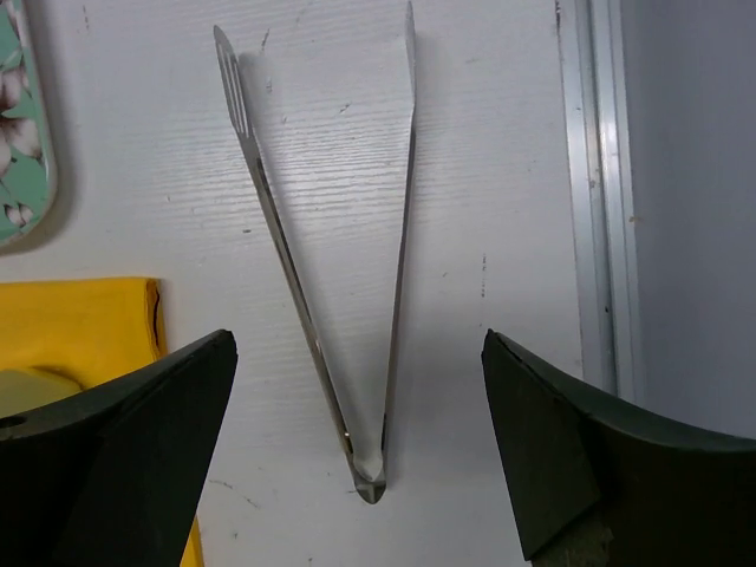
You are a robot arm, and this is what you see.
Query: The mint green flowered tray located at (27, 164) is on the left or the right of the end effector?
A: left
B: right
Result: A
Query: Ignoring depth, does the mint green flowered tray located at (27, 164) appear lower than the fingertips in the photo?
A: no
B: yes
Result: A
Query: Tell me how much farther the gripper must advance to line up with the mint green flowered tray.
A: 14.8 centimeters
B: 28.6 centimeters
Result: A
